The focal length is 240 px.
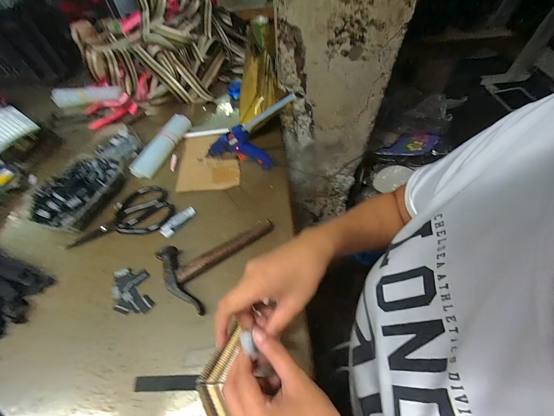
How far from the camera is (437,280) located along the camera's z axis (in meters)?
0.196

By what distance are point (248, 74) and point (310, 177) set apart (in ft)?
1.048

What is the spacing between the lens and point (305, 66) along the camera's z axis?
1.419 ft

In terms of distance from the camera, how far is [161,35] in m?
0.670

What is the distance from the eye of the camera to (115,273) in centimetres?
38.9

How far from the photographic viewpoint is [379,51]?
1.379ft

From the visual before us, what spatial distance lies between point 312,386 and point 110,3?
1236 mm

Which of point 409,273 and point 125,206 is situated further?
point 125,206

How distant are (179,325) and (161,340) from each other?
2.8 cm

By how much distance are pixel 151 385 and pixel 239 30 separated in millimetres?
1079

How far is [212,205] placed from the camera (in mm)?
468

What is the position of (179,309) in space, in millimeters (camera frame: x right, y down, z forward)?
(-144, 150, 357)

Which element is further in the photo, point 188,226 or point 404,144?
point 404,144

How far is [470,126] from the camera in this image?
715 mm

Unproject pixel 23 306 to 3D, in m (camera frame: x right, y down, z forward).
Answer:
(-0.385, 0.149, 0.369)

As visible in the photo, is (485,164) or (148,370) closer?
(485,164)

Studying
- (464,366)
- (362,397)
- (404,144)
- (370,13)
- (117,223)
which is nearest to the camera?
(464,366)

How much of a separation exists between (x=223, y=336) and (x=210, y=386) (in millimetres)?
133

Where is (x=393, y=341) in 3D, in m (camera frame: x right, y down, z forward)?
(0.104, 0.120, 0.217)

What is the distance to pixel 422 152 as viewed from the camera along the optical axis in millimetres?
745

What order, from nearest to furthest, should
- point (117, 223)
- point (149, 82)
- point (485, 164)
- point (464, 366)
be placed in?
point (464, 366) → point (485, 164) → point (117, 223) → point (149, 82)

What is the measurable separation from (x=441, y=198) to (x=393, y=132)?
58.7 cm

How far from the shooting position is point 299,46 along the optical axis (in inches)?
15.91
